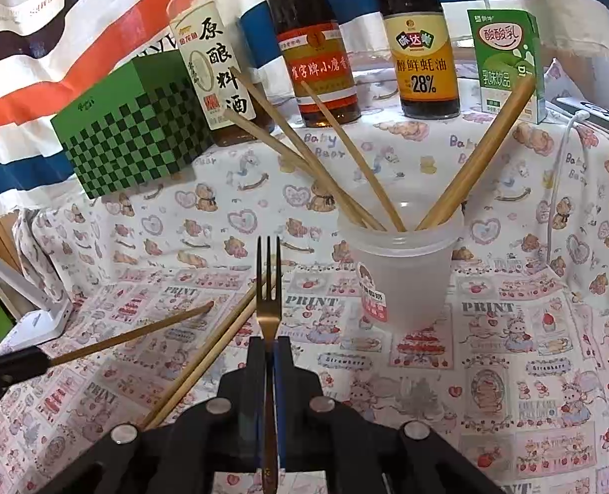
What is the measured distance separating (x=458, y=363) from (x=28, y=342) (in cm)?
56.8

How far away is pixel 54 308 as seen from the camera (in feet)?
1.16

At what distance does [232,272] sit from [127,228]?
6.82 inches

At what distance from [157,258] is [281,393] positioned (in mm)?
383

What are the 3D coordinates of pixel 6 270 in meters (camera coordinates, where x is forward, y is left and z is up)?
(0.296, 0.445, -0.026)

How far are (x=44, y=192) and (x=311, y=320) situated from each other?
0.49 meters

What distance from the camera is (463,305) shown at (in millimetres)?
252

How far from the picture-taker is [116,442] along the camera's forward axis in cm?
5.3

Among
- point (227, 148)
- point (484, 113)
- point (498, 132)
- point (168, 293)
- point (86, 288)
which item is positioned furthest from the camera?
point (86, 288)

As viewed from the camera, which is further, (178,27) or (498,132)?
(178,27)

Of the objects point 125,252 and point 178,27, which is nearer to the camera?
point 178,27

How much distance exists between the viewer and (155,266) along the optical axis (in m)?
0.42

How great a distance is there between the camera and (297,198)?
0.31m

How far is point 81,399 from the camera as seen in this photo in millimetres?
227

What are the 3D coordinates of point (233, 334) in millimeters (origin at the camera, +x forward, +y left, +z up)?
(281, 68, -85)

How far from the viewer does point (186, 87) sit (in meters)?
0.30

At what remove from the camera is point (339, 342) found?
250 mm

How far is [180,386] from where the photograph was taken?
9.30 inches

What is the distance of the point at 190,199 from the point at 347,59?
0.763 ft

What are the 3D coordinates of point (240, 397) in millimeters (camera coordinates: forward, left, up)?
(81, 18, -45)

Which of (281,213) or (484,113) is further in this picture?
(281,213)

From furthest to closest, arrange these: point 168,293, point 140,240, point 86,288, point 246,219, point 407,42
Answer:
point 86,288 → point 140,240 → point 168,293 → point 246,219 → point 407,42

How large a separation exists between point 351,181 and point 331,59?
0.12 metres
